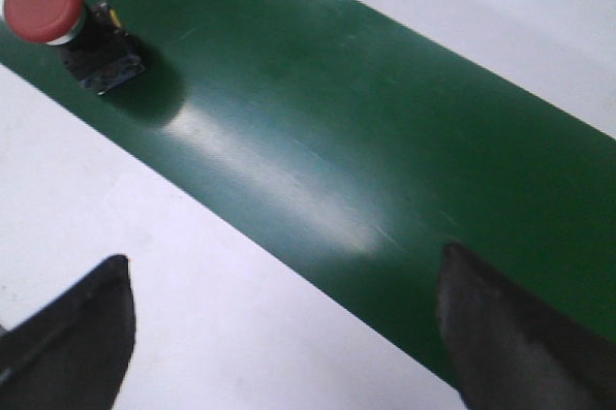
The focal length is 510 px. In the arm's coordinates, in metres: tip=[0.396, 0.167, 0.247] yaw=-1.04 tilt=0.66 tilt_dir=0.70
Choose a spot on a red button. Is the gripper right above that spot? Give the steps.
Red button: at (45, 4)
Where the gripper would land: (334, 296)
Gap right in the image: about -0.104 m
Gap up in the image: about 0.115 m
Image right, in the arm's axes = (cos(yaw), sin(yaw)) = (cos(-1.04), sin(-1.04)) = (0.506, -0.862)
Image up, in the arm's axes = (-sin(yaw), cos(yaw)) = (0.862, 0.506)
Move = gap right * image right + gap up * image up = -0.104 * (0.506, -0.862) + 0.115 * (0.862, 0.506) = (0.047, 0.148) m
Target = tip + move = (0.396, 0.167) + (0.047, 0.148) = (0.443, 0.315) m
Length of the move = sqrt(0.047^2 + 0.148^2) = 0.155 m
Lined up (within 0.02 m)? 0.155 >= 0.02, so no
